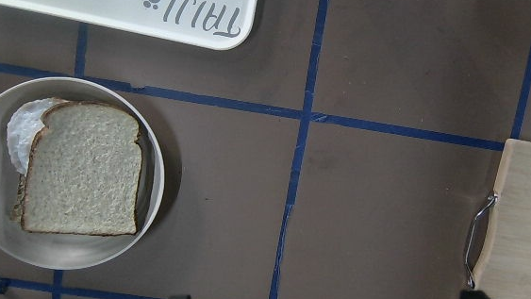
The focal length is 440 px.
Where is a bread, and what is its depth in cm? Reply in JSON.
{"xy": [82, 181], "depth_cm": 44.9}
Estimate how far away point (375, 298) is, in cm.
51.0
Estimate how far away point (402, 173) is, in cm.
49.0
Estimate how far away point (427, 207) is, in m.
0.497
